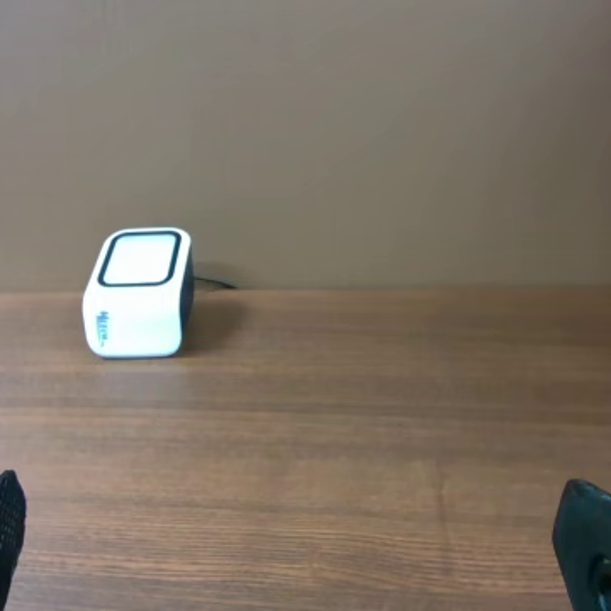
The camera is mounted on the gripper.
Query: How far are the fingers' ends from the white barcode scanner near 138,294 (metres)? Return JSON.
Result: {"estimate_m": 0.424}
